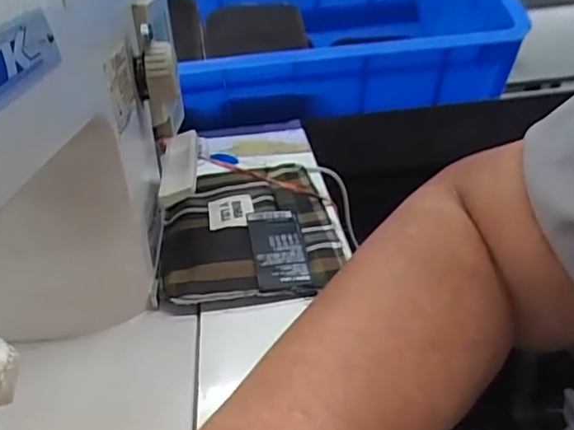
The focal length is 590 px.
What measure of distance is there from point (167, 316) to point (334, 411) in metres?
0.17

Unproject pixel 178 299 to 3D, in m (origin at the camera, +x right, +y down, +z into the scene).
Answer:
(-0.069, 0.054, 0.372)

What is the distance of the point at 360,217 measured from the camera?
0.80m

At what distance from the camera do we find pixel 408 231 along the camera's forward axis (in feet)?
1.00

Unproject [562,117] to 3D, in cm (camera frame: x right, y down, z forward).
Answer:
(13.6, -4.8, 29.5)

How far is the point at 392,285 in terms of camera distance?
0.28 m

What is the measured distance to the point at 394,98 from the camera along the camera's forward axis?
72.0 cm

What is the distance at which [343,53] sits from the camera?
2.156ft

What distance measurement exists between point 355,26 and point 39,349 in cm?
84.1

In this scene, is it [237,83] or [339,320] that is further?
[237,83]

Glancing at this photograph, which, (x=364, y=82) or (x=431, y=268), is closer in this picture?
(x=431, y=268)

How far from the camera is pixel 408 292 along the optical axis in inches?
10.80

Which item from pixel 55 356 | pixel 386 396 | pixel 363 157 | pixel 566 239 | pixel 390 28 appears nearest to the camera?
pixel 386 396

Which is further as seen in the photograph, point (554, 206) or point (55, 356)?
point (55, 356)

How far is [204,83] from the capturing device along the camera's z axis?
67.2cm

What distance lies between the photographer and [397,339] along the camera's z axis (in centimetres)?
25.9

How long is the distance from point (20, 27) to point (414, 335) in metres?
0.20

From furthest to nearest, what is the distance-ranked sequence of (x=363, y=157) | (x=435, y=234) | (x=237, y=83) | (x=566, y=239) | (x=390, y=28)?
(x=390, y=28)
(x=363, y=157)
(x=237, y=83)
(x=435, y=234)
(x=566, y=239)

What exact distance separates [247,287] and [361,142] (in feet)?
1.37

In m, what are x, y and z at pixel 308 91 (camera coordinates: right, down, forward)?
(0.026, -0.147, 0.706)

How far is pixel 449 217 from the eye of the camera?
0.31m

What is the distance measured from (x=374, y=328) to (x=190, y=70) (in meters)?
0.47

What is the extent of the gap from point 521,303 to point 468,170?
0.08 metres
